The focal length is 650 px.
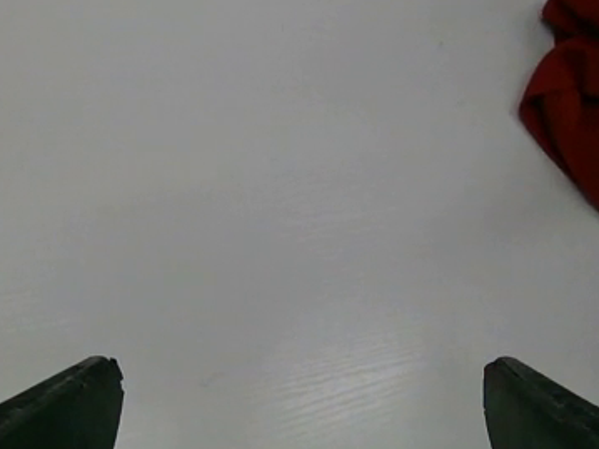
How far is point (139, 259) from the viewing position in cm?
37.5

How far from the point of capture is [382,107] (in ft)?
1.505

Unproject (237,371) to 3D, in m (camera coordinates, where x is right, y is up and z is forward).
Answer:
(-0.034, -0.082, 0.361)

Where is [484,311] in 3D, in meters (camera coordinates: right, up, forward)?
(0.119, -0.056, 0.411)

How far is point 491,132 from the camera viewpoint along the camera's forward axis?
472 millimetres

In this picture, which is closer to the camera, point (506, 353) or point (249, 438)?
point (249, 438)

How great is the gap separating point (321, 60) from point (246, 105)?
68 mm

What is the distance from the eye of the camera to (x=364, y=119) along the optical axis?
0.451m

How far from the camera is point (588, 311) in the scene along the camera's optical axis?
0.429 meters

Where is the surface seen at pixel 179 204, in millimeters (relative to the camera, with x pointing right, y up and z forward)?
(-71, 11, 395)

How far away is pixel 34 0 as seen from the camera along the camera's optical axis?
43.0cm

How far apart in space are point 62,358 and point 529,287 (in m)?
0.291

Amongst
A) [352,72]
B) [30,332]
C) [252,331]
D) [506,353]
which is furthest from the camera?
[352,72]

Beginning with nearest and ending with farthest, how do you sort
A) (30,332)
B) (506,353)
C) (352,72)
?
1. (30,332)
2. (506,353)
3. (352,72)

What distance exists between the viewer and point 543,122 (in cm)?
48.2

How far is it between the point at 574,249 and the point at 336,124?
187 mm

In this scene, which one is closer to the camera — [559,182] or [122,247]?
[122,247]

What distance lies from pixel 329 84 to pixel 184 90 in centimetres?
9.8

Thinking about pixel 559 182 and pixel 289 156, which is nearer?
pixel 289 156

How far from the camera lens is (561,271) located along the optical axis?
43.8 cm

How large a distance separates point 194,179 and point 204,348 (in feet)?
0.344

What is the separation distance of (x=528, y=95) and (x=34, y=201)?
0.342 m

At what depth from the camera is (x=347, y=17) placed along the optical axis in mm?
484
